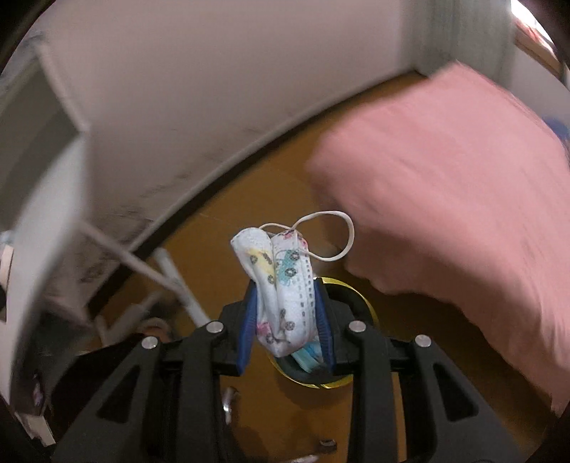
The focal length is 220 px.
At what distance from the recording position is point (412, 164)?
1.299 feet

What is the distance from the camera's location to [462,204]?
0.33 meters

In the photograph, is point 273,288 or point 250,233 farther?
point 250,233

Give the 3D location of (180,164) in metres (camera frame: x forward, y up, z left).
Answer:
(0.782, 0.282, 0.428)

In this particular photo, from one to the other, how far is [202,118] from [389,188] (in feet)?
2.39

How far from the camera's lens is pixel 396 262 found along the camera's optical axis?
382 millimetres

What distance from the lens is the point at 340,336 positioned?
0.251 ft

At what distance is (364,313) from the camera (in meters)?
0.46

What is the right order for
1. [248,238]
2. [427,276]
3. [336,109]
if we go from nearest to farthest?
[248,238], [427,276], [336,109]

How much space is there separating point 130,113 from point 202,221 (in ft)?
1.86

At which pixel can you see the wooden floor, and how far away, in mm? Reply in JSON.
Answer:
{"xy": [270, 199], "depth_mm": 941}

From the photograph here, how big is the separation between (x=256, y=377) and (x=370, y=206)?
23.75 inches

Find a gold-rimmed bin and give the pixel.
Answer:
(347, 298)

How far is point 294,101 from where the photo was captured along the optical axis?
1.00 metres

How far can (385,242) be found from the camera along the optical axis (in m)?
0.38

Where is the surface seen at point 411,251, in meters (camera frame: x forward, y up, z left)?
(0.341, -0.031, -0.222)

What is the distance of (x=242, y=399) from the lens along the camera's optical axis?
0.55 meters

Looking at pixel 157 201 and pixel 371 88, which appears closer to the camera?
pixel 157 201

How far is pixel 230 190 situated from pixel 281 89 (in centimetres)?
55.8
